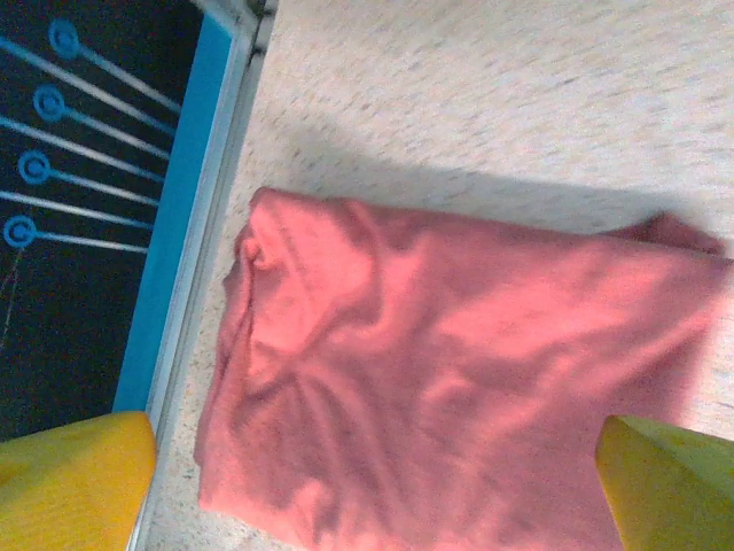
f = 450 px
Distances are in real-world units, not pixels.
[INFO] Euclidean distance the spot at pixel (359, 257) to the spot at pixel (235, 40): 22.4 centimeters
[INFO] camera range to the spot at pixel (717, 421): 22.4 centimeters
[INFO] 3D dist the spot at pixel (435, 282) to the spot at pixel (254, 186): 15.3 centimeters
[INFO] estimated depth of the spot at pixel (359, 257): 23.7 centimeters
